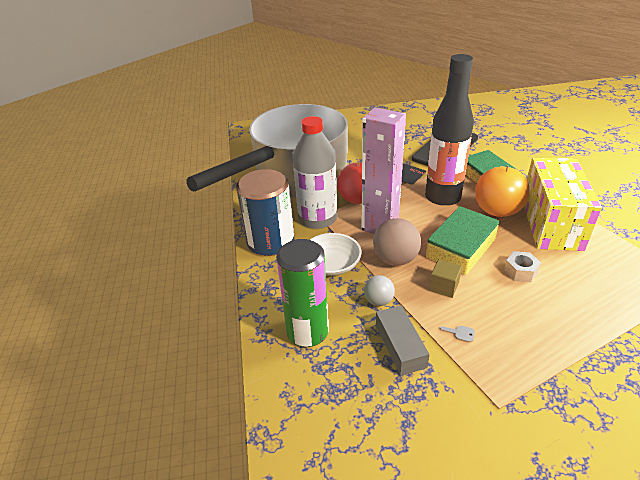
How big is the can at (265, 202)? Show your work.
Actual size ~ 12.4 cm
Endpoints: (260, 170), (274, 254)
Size in pixels = sqrt((274 - 260)**2 + (254 - 170)**2) = 85 px
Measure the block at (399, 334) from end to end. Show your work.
Actual size ~ 8.1 cm
Endpoints: (387, 309), (417, 370)
Size in pixels = sqrt((417 - 387)**2 + (370 - 309)**2) = 68 px
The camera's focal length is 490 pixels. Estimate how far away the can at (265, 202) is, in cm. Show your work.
Distance from the camera = focal length * actual size / size in pixels = 490 * 12.4 / 85 = 71.5 cm
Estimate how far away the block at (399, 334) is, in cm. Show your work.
Distance from the camera = focal length * actual size / size in pixels = 490 * 8.1 / 68 = 58.4 cm
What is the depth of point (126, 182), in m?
2.628
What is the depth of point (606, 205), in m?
0.796
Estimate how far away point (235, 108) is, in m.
3.278
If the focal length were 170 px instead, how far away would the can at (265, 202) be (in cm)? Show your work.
Distance from the camera = focal length * actual size / size in pixels = 170 * 12.4 / 85 = 24.8 cm
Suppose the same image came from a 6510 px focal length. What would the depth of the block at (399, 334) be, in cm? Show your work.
Distance from the camera = focal length * actual size / size in pixels = 6510 * 8.1 / 68 = 775.5 cm
